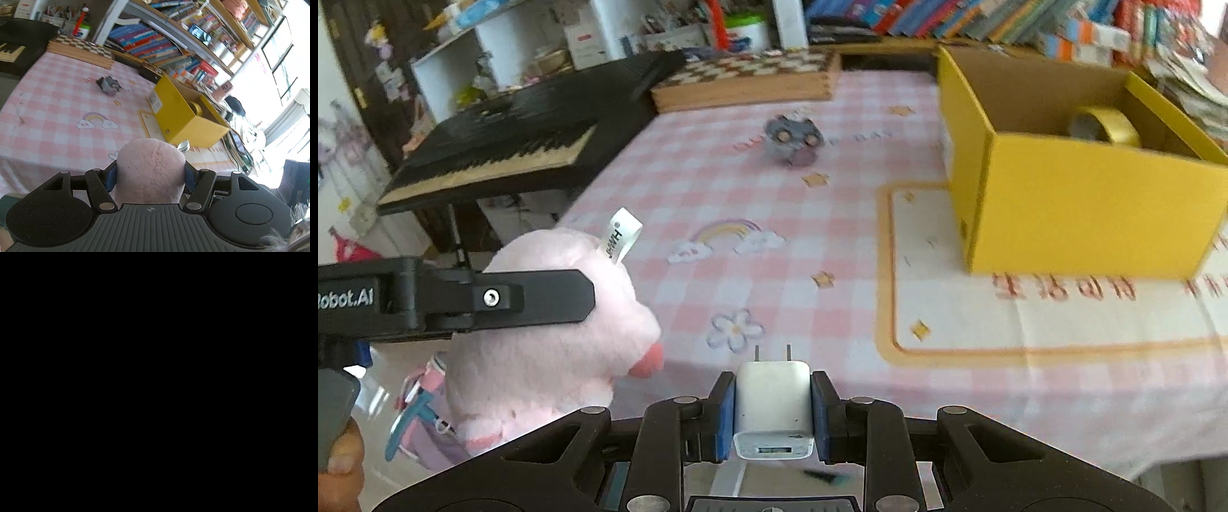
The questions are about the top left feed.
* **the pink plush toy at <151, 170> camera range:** 11.0 cm
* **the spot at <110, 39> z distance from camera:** 63.7 cm
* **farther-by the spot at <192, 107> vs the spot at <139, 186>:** 47.8 cm
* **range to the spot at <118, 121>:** 37.3 cm
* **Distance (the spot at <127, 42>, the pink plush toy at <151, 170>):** 78.0 cm
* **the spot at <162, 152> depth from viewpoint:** 11.8 cm
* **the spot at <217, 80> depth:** 131.3 cm
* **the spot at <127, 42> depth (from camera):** 70.3 cm
